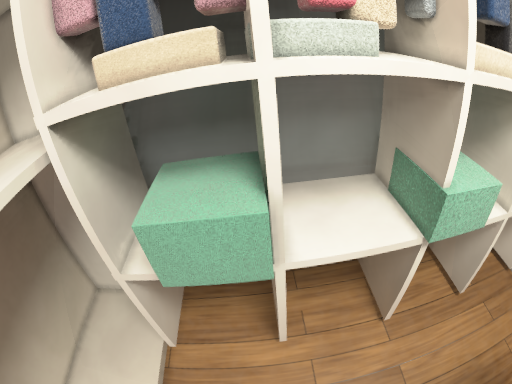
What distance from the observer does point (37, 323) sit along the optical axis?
2.350 feet

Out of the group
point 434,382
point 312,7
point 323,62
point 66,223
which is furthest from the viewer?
point 66,223

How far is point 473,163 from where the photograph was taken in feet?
2.176

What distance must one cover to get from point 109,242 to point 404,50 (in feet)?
3.458

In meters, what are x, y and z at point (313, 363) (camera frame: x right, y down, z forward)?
(0.242, 0.722, 0.897)

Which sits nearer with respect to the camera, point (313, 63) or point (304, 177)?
point (313, 63)

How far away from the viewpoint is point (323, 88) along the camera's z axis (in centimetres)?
89.3

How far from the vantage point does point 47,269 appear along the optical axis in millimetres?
875

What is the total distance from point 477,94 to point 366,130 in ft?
1.835

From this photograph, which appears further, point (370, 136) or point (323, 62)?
point (370, 136)

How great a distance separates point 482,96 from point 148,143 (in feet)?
4.652

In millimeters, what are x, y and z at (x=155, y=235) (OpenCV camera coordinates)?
(-220, 95, 528)

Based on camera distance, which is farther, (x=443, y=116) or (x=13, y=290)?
(x=13, y=290)

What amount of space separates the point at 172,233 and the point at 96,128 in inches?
15.81

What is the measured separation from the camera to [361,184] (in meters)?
0.948

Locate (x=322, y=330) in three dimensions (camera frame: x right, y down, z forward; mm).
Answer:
(302, 630, 1026)

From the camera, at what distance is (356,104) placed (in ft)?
3.052

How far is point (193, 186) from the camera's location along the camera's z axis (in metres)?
0.623

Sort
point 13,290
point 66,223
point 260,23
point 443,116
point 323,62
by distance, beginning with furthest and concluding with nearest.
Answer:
point 66,223, point 13,290, point 443,116, point 323,62, point 260,23

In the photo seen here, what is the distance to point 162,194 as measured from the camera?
23.90 inches

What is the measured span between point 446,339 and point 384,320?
0.345 m

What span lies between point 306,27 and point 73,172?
0.613 meters

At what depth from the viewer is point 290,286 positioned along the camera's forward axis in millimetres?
1262
